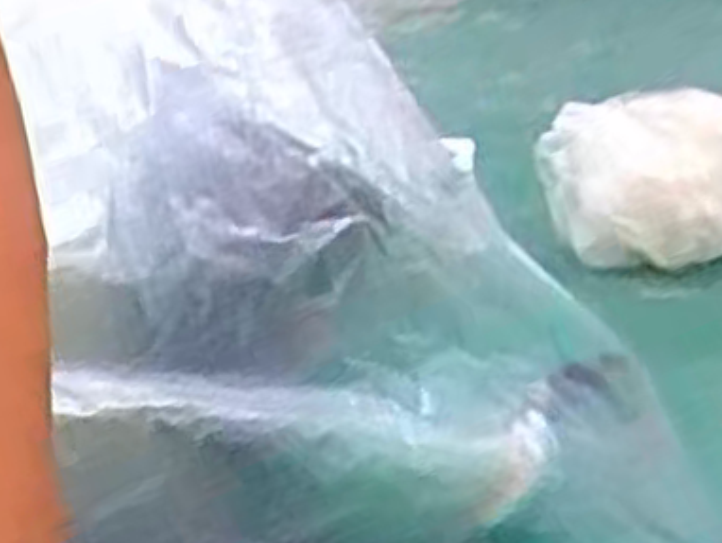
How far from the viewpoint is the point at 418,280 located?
19.11 inches

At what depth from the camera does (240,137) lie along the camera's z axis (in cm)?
45.0

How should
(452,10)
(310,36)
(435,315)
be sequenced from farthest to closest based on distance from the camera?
(452,10) > (310,36) > (435,315)

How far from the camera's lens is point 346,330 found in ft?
1.479

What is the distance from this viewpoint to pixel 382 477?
40.0 centimetres

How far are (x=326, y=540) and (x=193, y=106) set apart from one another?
0.146 meters

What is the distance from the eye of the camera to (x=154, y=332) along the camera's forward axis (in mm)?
380

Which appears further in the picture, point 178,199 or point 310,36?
point 310,36

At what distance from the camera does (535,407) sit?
514mm

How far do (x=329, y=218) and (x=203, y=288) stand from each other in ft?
0.219

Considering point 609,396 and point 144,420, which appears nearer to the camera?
point 144,420

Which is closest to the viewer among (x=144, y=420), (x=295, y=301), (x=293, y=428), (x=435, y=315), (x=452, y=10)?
(x=144, y=420)

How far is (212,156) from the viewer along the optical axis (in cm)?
43.7

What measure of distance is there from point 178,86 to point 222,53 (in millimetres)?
32

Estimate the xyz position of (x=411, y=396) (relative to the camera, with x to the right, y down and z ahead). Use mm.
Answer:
(17, 42, 464)

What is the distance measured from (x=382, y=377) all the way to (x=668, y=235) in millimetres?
904

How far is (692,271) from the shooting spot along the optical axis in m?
1.277

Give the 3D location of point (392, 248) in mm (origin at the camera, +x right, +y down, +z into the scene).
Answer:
(11, -8, 476)

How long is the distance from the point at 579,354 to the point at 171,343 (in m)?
0.259

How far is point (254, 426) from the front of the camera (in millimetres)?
384

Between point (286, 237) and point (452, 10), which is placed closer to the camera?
point (286, 237)

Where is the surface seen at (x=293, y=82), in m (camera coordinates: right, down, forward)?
(-0.024, -0.067, 0.492)

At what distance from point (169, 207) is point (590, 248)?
929 mm
